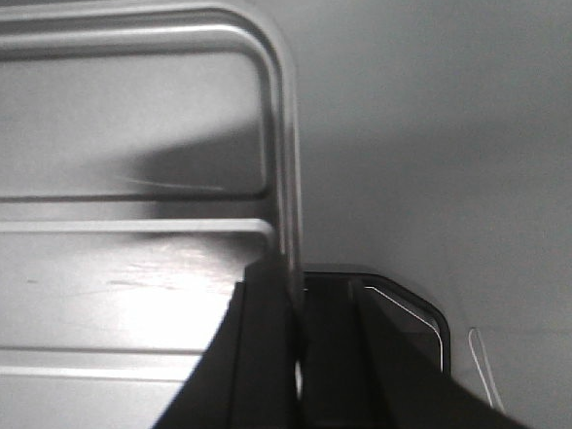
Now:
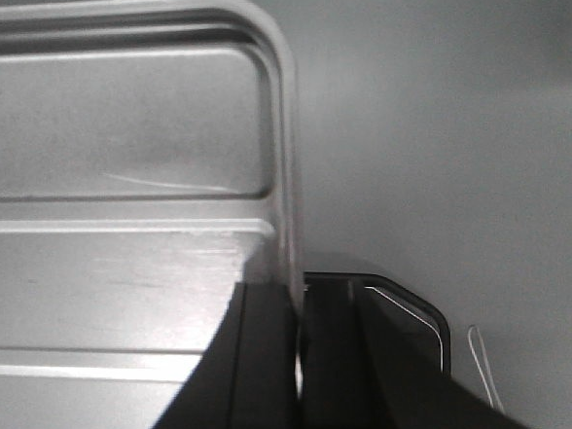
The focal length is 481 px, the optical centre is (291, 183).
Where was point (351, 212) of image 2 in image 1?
[352, 214]
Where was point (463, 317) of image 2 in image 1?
[464, 319]
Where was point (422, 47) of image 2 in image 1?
[422, 48]
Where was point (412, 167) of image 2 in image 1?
[413, 169]
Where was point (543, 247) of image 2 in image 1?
[544, 248]
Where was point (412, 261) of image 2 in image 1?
[413, 262]
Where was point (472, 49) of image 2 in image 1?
[472, 50]
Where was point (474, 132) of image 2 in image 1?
[474, 133]
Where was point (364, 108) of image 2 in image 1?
[364, 109]
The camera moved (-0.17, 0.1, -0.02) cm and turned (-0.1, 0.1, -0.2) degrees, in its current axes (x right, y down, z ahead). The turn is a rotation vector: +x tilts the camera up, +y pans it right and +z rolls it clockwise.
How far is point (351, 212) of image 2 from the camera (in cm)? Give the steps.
In image 1: (352, 214)
Lens distortion: small
Without the rotation = (352, 214) rotated by (0.1, -0.1, 0.2) degrees = (351, 213)
Shift in y = 213 − 212 = 1 px, too small to triangulate
Estimated depth ≈ 102.5 cm
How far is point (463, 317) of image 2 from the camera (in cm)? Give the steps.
In image 1: (464, 319)
Lens distortion: small
Without the rotation = (464, 319) rotated by (0.1, -0.1, 0.2) degrees = (462, 319)
Shift in y = 319 − 317 = 2 px, too small to triangulate
Estimated depth ≈ 100.3 cm
